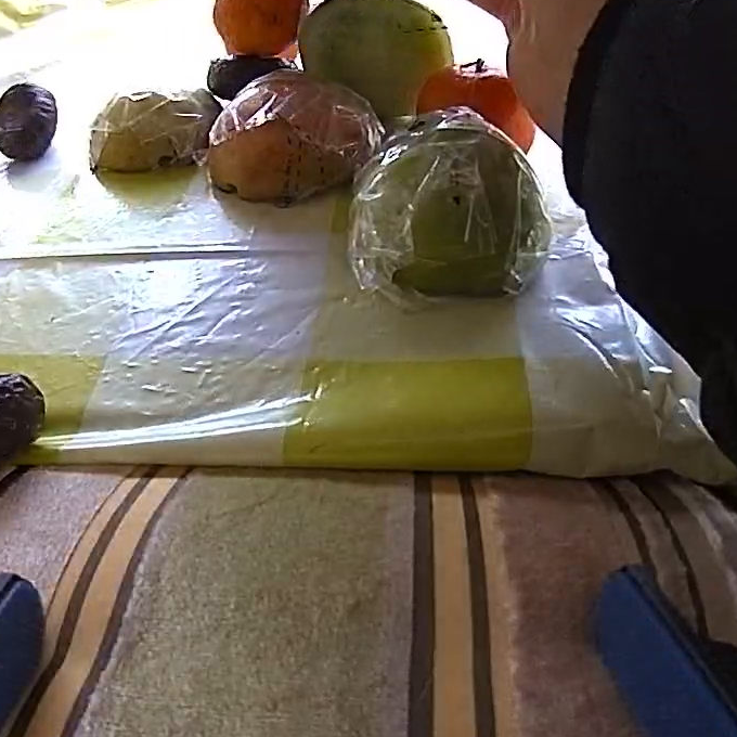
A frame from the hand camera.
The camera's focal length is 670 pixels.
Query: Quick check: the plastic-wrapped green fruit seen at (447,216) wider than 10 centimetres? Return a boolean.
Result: False
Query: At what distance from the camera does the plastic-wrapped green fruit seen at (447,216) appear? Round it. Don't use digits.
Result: Eighteen centimetres
